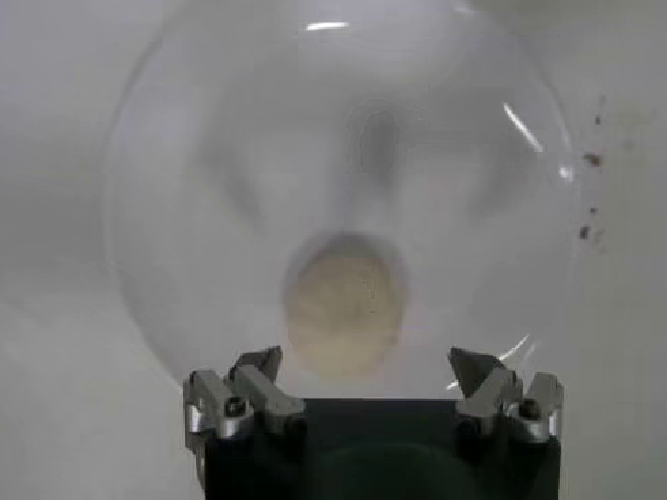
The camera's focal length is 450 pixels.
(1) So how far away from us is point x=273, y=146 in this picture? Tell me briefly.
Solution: Maybe 0.300 metres.
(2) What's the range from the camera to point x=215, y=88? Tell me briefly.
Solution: Maybe 0.288 metres.
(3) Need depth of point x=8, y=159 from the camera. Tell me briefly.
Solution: I'd estimate 0.290 metres.
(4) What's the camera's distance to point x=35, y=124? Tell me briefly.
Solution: The camera is 0.290 metres from point x=35, y=124.
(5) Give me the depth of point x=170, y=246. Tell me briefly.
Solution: Somewhere near 0.298 metres.
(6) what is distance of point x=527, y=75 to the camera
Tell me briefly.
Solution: About 0.302 metres.
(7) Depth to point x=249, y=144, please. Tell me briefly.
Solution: I'd say 0.298 metres.
